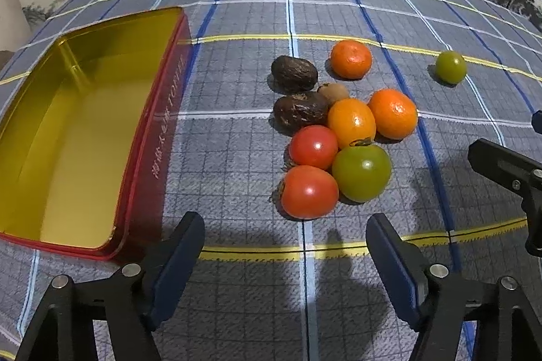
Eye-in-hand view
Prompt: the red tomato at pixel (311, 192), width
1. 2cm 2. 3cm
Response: 2. 3cm

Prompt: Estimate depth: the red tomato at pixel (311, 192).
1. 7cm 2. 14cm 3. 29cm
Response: 2. 14cm

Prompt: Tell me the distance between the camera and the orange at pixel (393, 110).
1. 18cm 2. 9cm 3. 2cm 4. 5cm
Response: 1. 18cm

